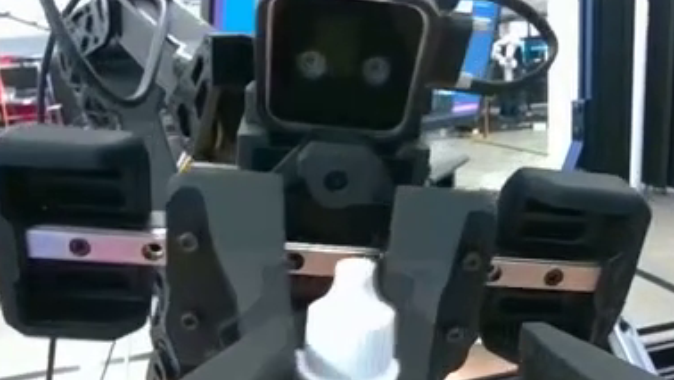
How far is the point at (286, 152) from me, looking through this camera (inches)?
=> 7 inches
depth of the point at (418, 272)
Answer in inches.
=> 6 inches
What's the distance from my viewpoint to the point at (389, 125) (inches)?
=> 7 inches
Checking: how far is the point at (393, 66) from my camera right now (inches)?
=> 7 inches
Report the depth value at the point at (558, 357). Answer in inches.
=> 3 inches
Camera-to-point at (147, 132) range (inches)?
=> 18 inches
